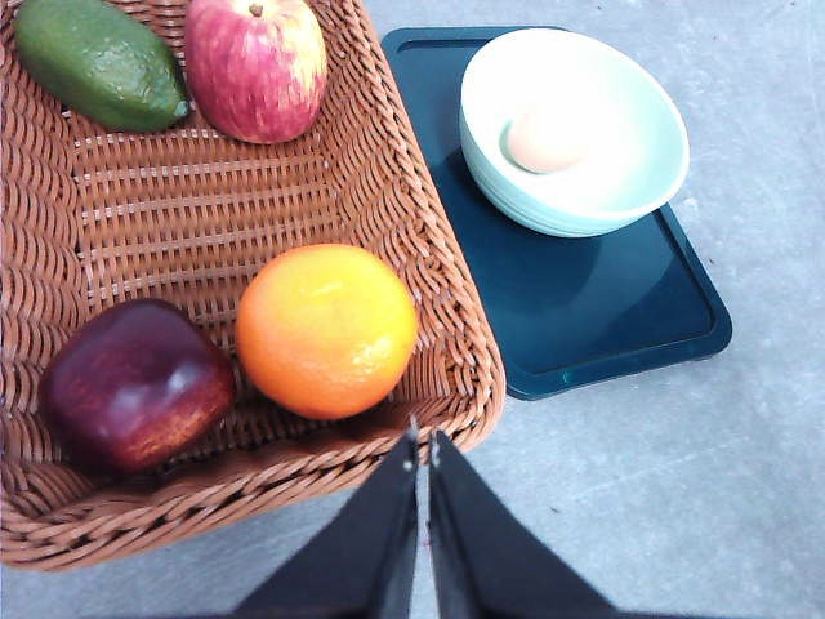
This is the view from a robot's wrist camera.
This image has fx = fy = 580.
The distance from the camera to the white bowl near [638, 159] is 37.1 cm.
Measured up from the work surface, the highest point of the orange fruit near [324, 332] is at 7.4 cm.
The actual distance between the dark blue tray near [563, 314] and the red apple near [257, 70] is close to 20.8 cm.
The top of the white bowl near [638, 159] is 5.9 cm above the work surface.
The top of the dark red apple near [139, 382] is 7.1 cm above the work surface.
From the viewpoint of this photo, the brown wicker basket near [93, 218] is 28.8 cm away.
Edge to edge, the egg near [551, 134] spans 5.7 cm.
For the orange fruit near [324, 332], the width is 7.3 cm.
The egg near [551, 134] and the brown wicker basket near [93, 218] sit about 27.4 cm from each other.
